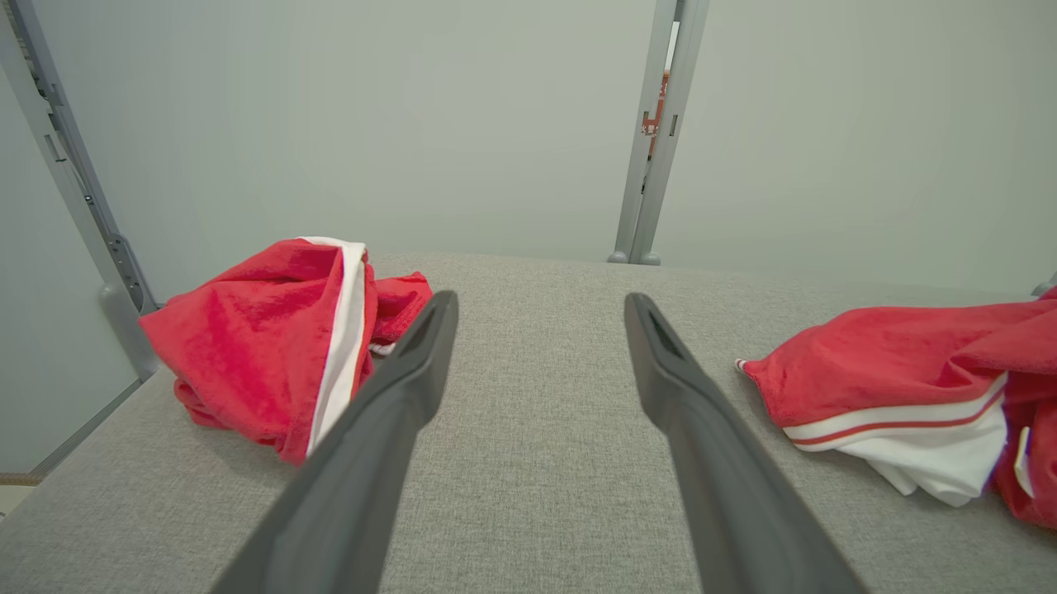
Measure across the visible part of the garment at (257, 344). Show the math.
Real size ≈ 14.1 cm
Edges: (197, 423), (338, 240)
Size in the image = sqrt((338 - 197)^2 + (423 - 240)^2) = 231 px
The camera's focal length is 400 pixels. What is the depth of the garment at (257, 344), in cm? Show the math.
Depth = focal length * real size / size in the image = 400 * 14.1 / 231 = 24.4 cm
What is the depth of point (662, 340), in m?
0.088
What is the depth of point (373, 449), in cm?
6.6
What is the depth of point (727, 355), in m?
0.315
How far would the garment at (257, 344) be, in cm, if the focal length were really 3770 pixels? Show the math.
Depth = focal length * real size / size in the image = 3770 * 14.1 / 231 = 230.1 cm
